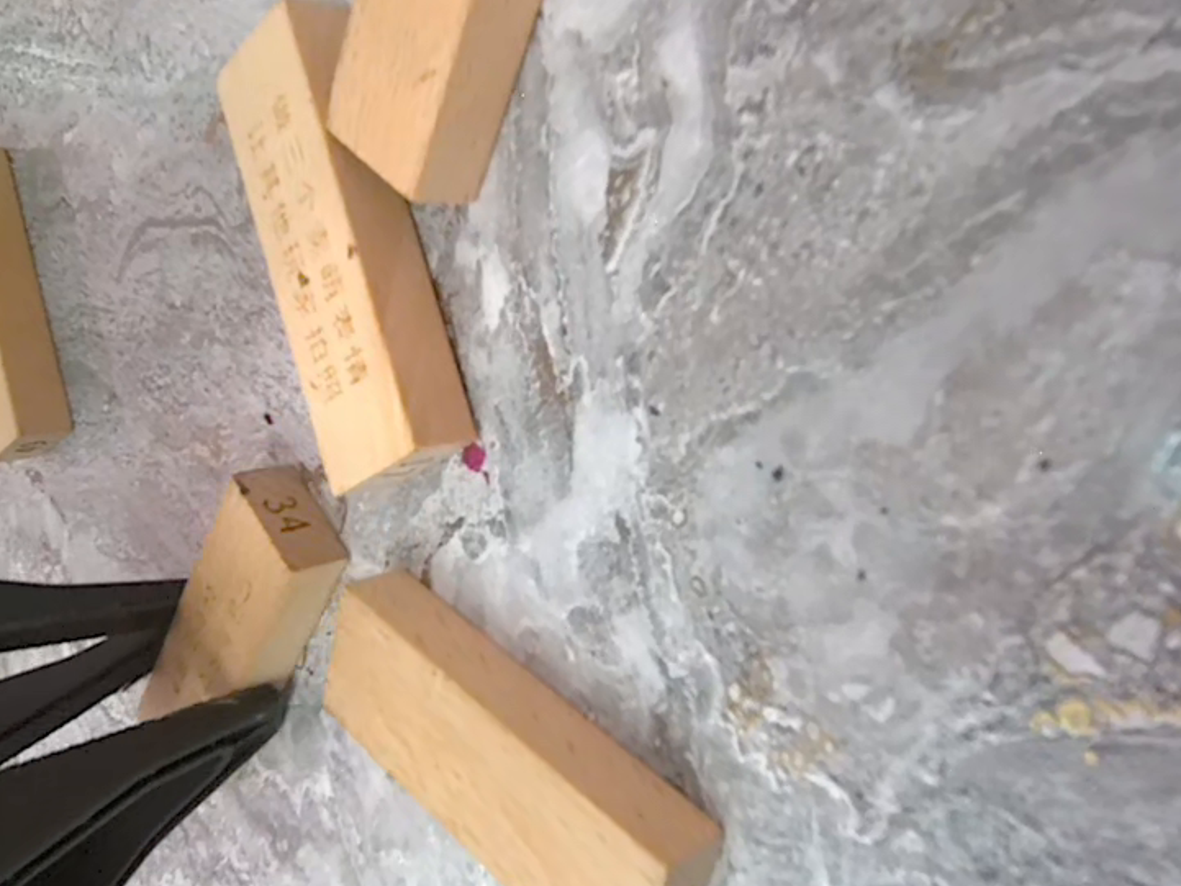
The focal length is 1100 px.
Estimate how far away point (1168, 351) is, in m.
0.113
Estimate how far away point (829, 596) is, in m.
0.143
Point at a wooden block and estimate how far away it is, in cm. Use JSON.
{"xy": [569, 818], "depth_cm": 16.2}
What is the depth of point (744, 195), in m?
0.144
